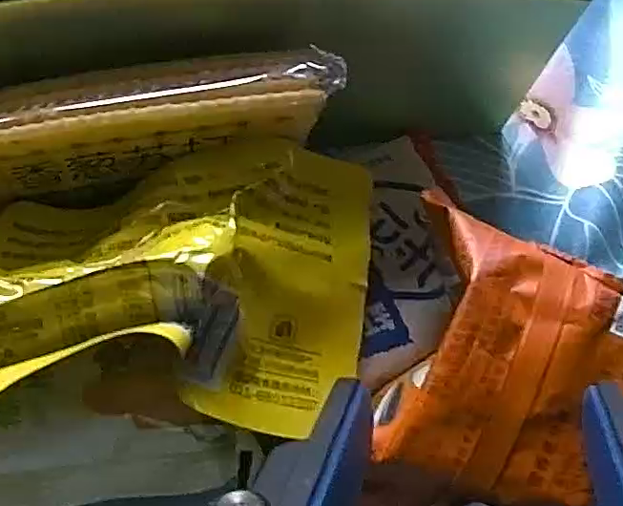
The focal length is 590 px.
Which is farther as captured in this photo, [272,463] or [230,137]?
[230,137]

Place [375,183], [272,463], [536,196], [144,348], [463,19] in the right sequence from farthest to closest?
[536,196], [375,183], [463,19], [144,348], [272,463]

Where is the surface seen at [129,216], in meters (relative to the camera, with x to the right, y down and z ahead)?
(-0.043, -0.008, 0.131)

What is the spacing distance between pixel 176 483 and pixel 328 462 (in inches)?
2.06

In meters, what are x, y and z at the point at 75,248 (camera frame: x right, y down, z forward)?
(-0.054, -0.001, 0.125)

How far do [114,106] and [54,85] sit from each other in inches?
0.74

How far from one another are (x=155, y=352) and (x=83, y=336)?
17mm

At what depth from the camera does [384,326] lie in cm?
15.5

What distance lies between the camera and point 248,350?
0.128 meters

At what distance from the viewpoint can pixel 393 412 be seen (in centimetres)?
12.1

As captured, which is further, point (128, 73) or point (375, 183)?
point (375, 183)

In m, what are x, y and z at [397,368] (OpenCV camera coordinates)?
(0.022, 0.030, 0.150)

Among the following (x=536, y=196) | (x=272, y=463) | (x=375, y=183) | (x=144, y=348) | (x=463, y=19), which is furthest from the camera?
(x=536, y=196)

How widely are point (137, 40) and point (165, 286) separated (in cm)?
6.3

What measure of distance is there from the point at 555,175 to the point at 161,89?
15.3cm

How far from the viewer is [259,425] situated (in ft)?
0.404

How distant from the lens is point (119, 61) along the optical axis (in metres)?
0.139

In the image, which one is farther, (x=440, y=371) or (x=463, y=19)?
(x=463, y=19)

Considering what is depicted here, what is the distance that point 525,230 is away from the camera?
0.632 ft

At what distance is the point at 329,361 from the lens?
0.450 ft

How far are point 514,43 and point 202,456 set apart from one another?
14.9 centimetres

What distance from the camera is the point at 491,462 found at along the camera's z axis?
0.370 ft

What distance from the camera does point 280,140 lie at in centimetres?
14.3
